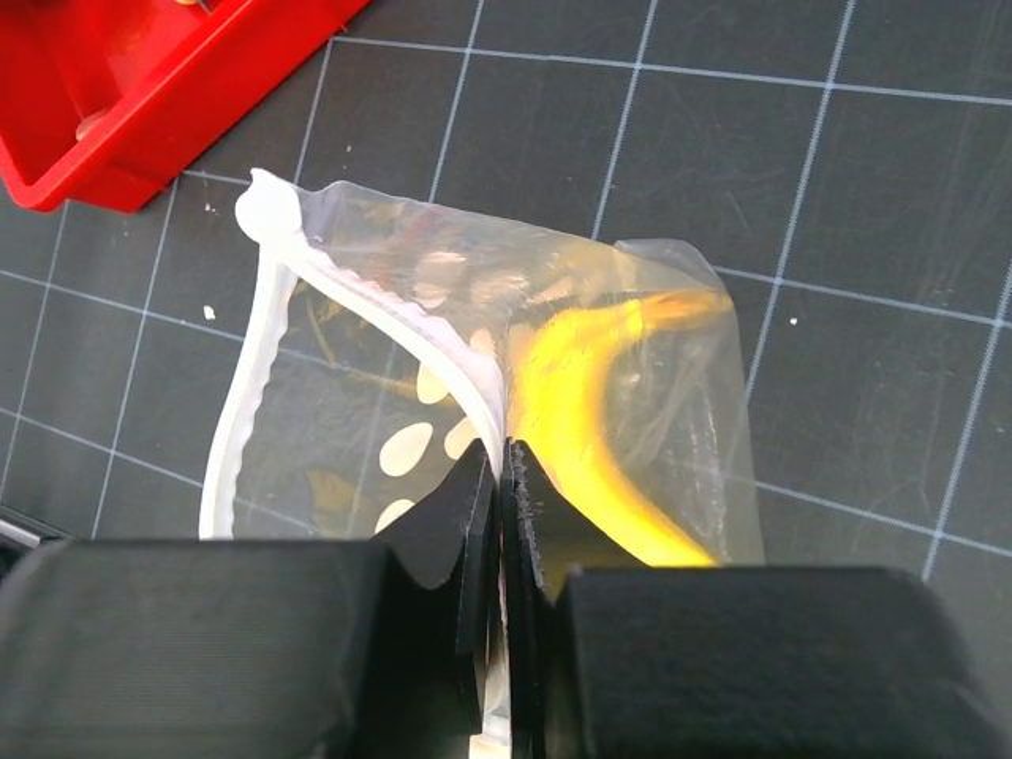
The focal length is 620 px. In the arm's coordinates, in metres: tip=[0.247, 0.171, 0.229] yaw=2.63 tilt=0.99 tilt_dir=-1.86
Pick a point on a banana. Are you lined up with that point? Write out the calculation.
Banana: pixel (560, 378)
Going straight down, the gripper lands at: (612, 441)
Error right in the image ≈ -0.023 m
Error up in the image ≈ 0.032 m
Image right, in the arm's axes = (cos(yaw), sin(yaw)) = (cos(2.63), sin(2.63)) = (-0.872, 0.490)
Image up, in the arm's axes = (-sin(yaw), cos(yaw)) = (-0.490, -0.872)
Move = error right × image right + error up × image up = -0.023 × (-0.872, 0.490) + 0.032 × (-0.490, -0.872) = (0.004, -0.039) m
Target = tip + move = (0.247, 0.171) + (0.004, -0.039) = (0.251, 0.132) m
Length of the move = √(0.004² + (-0.039)²) = 0.039 m
Lined up (within 0.02 m)? 0.039 ≥ 0.02, so no
